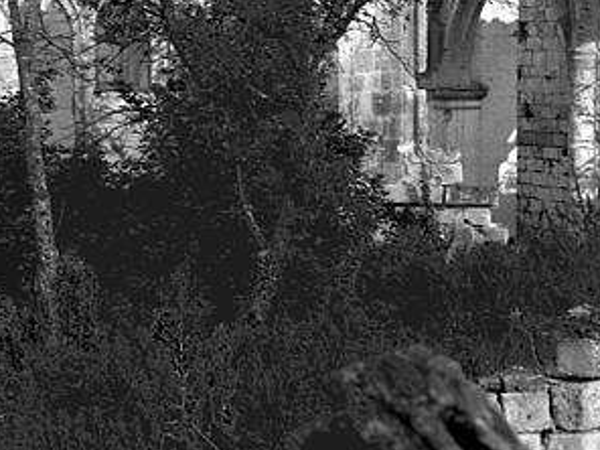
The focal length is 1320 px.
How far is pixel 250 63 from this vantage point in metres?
9.50

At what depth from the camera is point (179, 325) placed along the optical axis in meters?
8.05

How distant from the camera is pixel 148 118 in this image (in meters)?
10.2

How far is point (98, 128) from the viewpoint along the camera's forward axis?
1348 centimetres

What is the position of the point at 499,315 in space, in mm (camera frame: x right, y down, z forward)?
(1433, 647, 9455)

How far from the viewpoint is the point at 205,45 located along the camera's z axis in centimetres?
946

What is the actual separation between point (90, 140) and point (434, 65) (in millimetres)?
7183

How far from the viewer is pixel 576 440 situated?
5.95 m

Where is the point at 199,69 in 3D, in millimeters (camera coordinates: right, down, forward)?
(-716, -1107, 9401)

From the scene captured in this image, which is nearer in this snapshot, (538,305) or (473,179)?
(538,305)

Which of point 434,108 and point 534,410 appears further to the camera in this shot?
point 434,108

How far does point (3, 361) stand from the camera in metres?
8.06

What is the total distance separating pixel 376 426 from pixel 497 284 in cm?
833

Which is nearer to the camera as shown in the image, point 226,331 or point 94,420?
point 94,420

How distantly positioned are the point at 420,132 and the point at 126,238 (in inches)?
195

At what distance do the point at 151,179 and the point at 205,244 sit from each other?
2.46 feet

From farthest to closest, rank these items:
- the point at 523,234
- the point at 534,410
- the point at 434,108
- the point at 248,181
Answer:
the point at 434,108, the point at 523,234, the point at 248,181, the point at 534,410

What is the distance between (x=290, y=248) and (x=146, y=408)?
2.79 meters

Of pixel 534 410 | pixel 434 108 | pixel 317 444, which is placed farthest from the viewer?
pixel 434 108

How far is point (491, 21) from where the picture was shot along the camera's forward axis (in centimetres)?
2515

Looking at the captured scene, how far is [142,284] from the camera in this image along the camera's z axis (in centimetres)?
931

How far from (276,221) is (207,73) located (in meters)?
1.16

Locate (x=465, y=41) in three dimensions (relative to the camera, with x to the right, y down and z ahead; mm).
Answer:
(2269, -2517, 17876)
